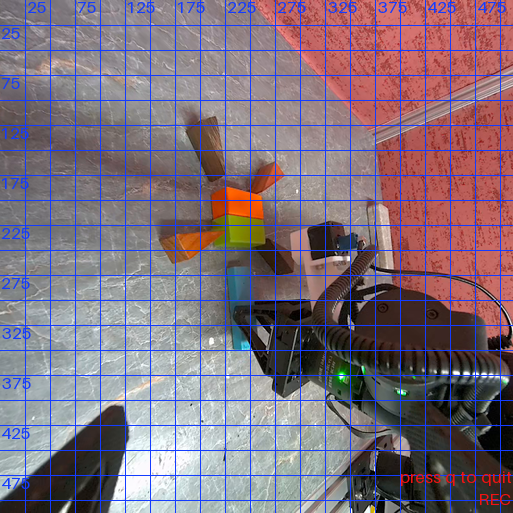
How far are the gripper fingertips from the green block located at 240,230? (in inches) 9.8 inches
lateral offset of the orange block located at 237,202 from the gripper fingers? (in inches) 1.4 inches left
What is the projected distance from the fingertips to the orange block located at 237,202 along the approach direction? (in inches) 10.3 inches
